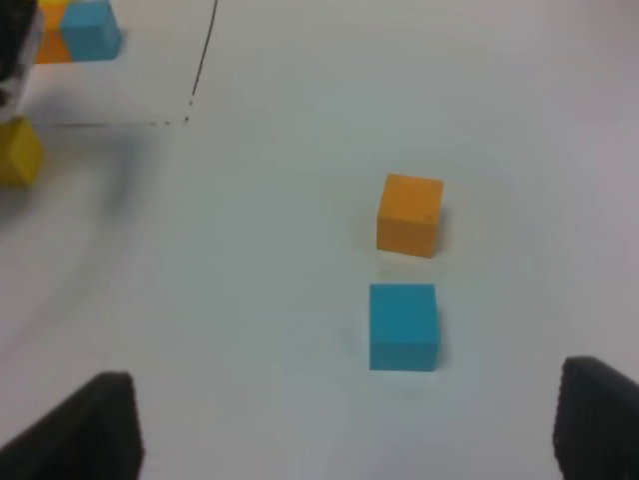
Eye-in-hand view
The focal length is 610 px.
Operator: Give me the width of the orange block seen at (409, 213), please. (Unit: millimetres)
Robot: 42 mm
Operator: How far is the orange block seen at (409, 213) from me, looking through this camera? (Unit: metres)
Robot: 0.413 m
